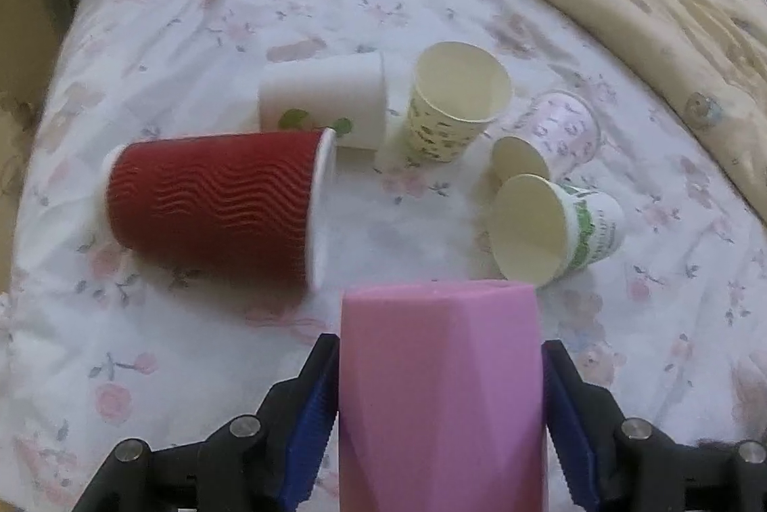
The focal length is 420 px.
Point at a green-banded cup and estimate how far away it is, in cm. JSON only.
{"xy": [555, 233], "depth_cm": 24.3}
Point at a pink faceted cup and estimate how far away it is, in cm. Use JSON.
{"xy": [440, 450], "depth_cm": 7.8}
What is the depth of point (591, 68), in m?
0.422
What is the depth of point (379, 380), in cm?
8.5
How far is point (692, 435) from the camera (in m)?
0.256
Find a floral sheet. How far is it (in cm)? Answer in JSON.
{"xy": [200, 10], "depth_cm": 28.2}
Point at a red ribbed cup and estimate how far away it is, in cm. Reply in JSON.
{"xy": [214, 206], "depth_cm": 16.9}
